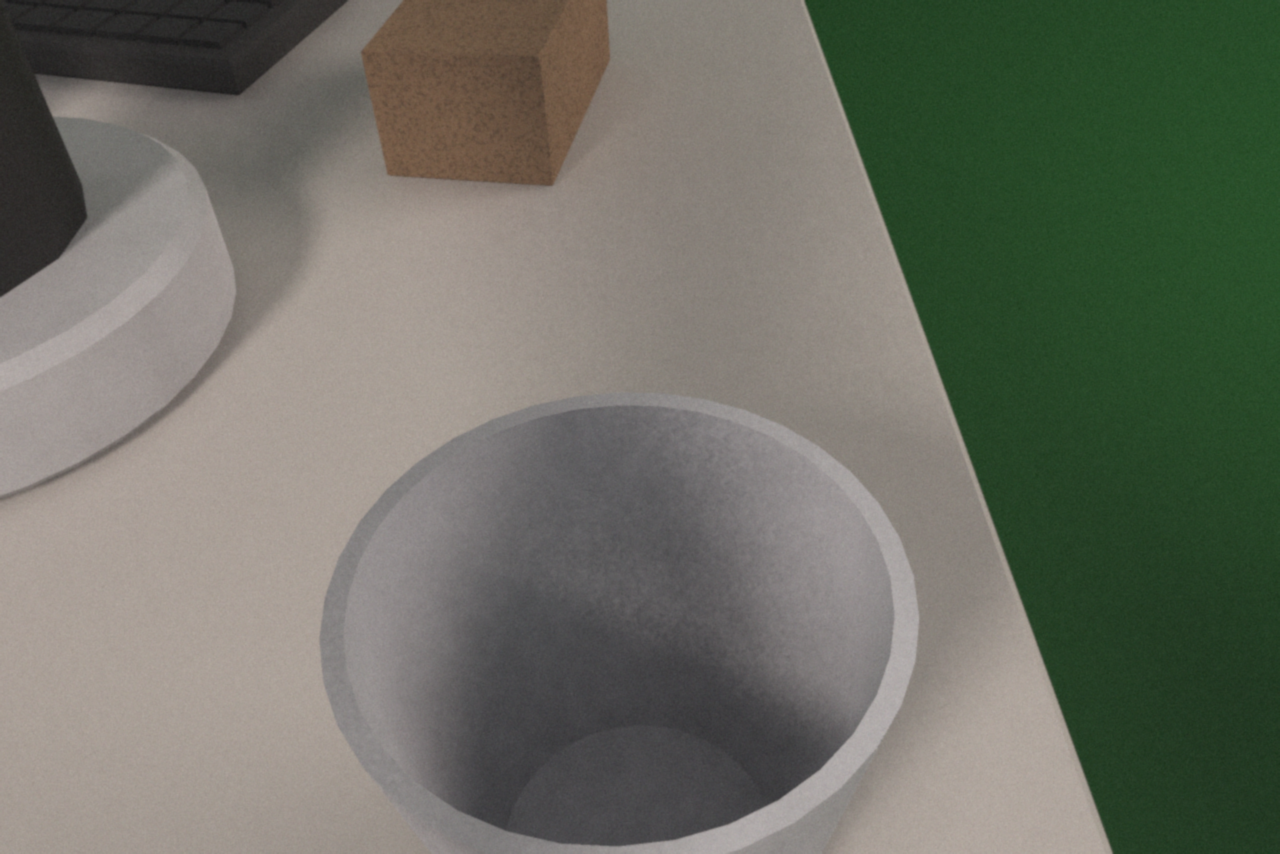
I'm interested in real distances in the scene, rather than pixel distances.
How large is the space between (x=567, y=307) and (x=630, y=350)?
0.027 metres

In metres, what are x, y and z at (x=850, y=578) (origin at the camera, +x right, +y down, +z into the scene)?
(0.030, 0.021, 0.158)

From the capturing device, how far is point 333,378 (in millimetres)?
295

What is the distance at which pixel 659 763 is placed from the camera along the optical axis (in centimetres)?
20.4

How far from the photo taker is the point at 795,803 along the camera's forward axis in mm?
122

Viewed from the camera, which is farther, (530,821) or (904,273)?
(904,273)

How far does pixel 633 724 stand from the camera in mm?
210

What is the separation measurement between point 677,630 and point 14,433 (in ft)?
0.541

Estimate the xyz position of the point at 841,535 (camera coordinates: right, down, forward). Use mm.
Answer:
(29, 15, 158)

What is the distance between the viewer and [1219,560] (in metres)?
1.030

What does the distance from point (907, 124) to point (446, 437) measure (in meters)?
1.513

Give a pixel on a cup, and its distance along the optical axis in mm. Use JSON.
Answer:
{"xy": [621, 634], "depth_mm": 197}

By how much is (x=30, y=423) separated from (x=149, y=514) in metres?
0.033

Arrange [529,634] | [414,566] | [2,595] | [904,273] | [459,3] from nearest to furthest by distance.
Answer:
[414,566] < [529,634] < [2,595] < [459,3] < [904,273]

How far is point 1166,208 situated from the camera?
57.52 inches

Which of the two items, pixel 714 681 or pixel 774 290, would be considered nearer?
pixel 714 681

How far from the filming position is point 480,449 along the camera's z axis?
16.7 centimetres

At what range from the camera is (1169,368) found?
1229mm
